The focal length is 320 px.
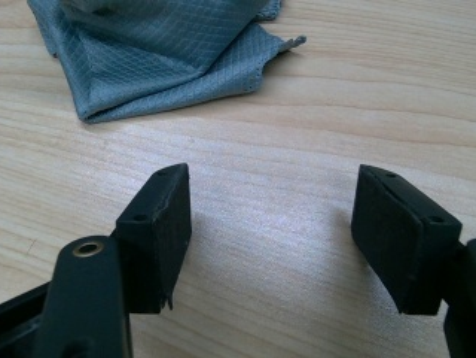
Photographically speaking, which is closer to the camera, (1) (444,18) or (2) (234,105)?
(2) (234,105)

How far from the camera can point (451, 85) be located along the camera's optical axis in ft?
0.450

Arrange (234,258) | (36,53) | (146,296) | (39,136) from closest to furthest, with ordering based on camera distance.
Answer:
1. (146,296)
2. (234,258)
3. (39,136)
4. (36,53)

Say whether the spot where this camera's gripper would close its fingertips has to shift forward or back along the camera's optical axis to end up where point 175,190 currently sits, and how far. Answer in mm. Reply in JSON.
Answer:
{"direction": "back", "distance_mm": 34}

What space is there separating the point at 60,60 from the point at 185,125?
0.061 metres

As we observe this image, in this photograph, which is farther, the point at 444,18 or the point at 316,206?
the point at 444,18

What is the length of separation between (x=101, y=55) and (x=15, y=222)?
7.5cm

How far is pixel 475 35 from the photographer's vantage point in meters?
0.153

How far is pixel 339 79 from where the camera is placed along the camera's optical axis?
0.459 ft

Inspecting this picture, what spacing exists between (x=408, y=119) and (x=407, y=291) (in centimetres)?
8.3

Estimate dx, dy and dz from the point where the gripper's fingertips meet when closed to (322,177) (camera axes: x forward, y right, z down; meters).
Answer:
(0.004, 0.019, -0.007)

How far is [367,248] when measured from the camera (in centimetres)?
9.1

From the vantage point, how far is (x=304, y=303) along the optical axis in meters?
0.095

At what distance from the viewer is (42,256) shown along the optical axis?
0.342 feet

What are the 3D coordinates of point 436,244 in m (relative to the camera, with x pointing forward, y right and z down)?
(0.064, 0.040, 0.013)

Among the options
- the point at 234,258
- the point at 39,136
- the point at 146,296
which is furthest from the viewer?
the point at 39,136

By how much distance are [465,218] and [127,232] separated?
108mm

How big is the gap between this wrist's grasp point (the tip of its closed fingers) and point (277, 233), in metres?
0.013

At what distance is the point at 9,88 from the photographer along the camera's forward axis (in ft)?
0.463

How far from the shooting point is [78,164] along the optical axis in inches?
4.77

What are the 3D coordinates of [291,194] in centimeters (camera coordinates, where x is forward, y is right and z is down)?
(11.3, 1.9, 0.5)

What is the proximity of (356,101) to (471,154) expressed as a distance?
47 millimetres

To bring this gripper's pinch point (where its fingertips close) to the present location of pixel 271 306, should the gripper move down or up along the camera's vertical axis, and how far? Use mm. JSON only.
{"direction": "down", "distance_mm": 31}

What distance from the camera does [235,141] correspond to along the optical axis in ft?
0.410

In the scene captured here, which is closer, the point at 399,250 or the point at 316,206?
the point at 399,250

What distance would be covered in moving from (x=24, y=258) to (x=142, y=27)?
0.095m

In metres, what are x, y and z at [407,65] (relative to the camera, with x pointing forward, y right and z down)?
(0.144, 0.077, -0.052)
